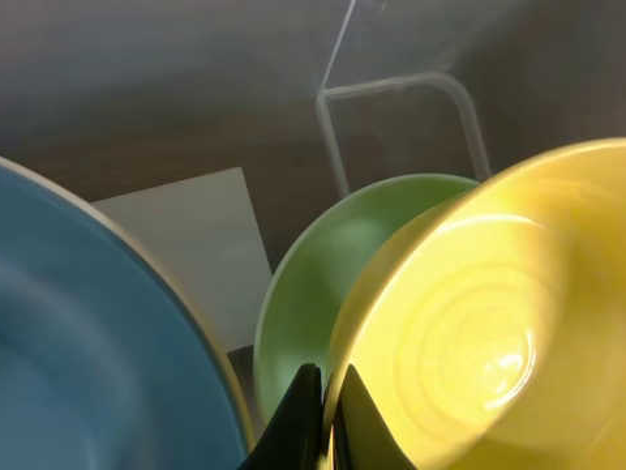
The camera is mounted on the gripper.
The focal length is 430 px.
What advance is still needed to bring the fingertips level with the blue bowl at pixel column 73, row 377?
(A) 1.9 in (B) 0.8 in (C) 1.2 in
(C) 1.2 in
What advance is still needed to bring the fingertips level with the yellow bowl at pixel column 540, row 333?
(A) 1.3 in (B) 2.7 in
(A) 1.3 in
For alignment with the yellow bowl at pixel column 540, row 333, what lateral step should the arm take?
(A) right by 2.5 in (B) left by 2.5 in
(A) right by 2.5 in
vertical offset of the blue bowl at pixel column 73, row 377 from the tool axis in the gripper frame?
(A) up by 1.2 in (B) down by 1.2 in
(B) down by 1.2 in
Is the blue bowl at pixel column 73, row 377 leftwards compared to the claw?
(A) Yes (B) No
(A) Yes
